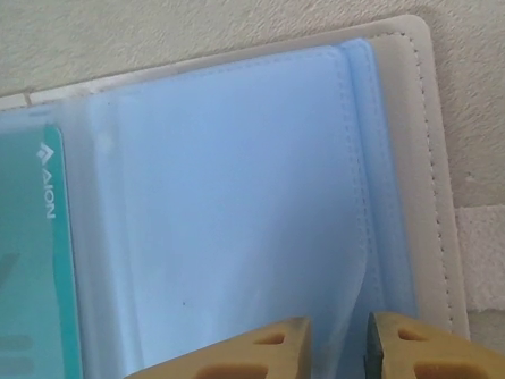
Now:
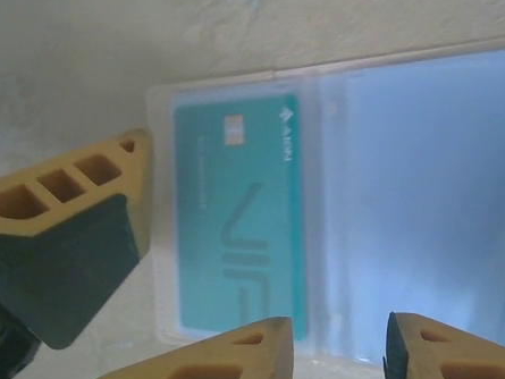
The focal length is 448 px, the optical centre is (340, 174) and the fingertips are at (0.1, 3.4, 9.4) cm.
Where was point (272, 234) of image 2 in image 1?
[36, 326]
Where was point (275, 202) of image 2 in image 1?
[37, 279]
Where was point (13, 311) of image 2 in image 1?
out of view
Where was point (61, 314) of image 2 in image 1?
out of view
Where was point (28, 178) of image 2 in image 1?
out of view
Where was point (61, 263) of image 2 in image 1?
out of view
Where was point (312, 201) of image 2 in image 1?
[89, 274]
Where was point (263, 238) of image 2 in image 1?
[24, 334]
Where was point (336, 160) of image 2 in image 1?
[117, 214]
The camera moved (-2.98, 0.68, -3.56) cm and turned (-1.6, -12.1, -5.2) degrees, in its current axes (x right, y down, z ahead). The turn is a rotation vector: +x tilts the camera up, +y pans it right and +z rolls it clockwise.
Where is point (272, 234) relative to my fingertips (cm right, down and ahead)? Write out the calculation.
Same point in image 1: (36, 326)
Lens distortion: small
Corrected for the turn = (36, 326) rotated by (1.6, 12.1, 5.2) degrees = (150, 276)
Parallax in x = 150 - 272 = -122 px
Pixels from centre = 150 - 340 = -190 px
Depth = (focal length * move right - pixels from centre * move ahead) / parallax = (448 * (-2.98) - (-190) * (-3.56)) / (-122) = (-1335.04 - 676.4) / (-122) = -2011.44 / (-122) = 16.5 cm
Right of the camera = (x - centre x) * depth / focal length = (272 - 340) * 16.5 / 448 = -2.5 cm
Down from the camera = (y - centre y) * depth / focal length = (234 - 174) * 16.5 / 448 = 2.2 cm
From the fingertips = (right, down, depth) - fingertips = (-2.5, 2.2, 16.5) - (0.1, 3.4, 9.4) = (-2.6, -1.2, 7.1) cm
Between the fingers? no
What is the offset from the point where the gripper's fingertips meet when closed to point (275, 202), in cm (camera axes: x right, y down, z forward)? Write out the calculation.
Same point in image 1: (37, 279)
Lens distortion: small
Corrected for the turn = (37, 279) rotated by (1.6, 12.1, 5.2) degrees = (154, 235)
Parallax in x = 154 - 275 = -121 px
Pixels from centre = 154 - 340 = -186 px
Depth = (focal length * move right - pixels from centre * move ahead) / parallax = (448 * (-2.98) - (-186) * (-3.56)) / (-121) = (-1335.04 - 662.16) / (-121) = -1997.2 / (-121) = 16.5 cm
Right of the camera = (x - centre x) * depth / focal length = (275 - 340) * 16.5 / 448 = -2.4 cm
Down from the camera = (y - centre y) * depth / focal length = (202 - 174) * 16.5 / 448 = 1.0 cm
From the fingertips = (right, down, depth) - fingertips = (-2.4, 1.0, 16.5) - (0.1, 3.4, 9.4) = (-2.5, -2.4, 7.1) cm
Between the fingers? no
